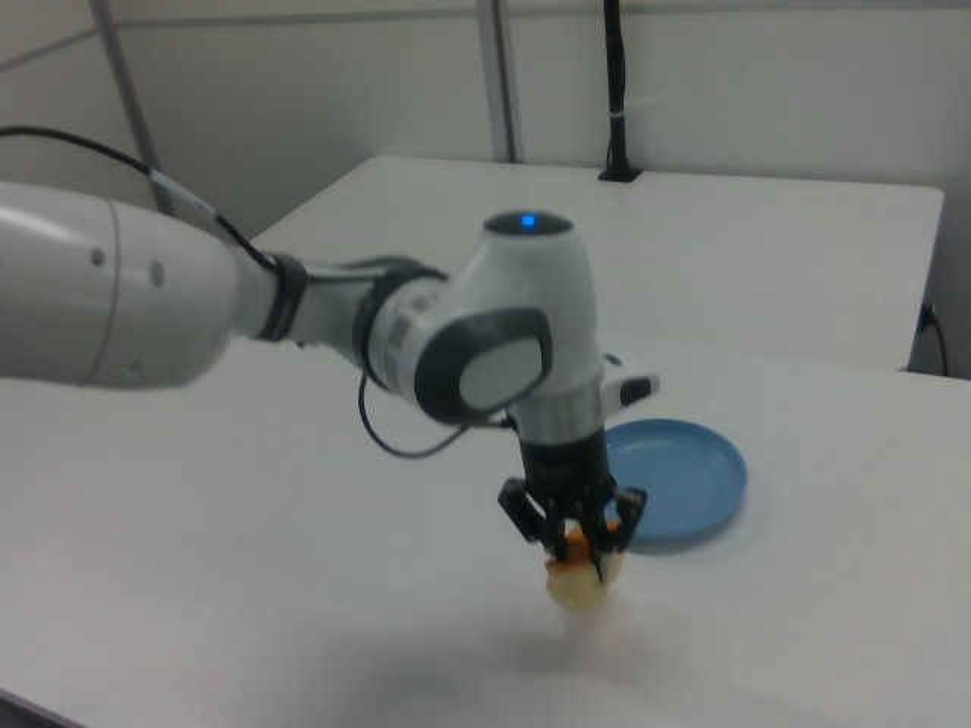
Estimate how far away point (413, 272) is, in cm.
72.8
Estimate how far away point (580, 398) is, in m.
0.728
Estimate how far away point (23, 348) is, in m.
0.482
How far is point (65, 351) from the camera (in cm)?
49.2
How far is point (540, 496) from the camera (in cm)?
82.3
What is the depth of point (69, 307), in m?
0.482
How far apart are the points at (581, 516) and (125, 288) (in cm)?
45.5
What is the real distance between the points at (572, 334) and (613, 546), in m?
0.228
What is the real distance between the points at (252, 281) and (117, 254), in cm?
15.4
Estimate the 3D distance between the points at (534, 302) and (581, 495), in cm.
21.1
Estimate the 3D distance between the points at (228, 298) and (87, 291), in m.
0.084
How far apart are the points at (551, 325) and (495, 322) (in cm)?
5.5
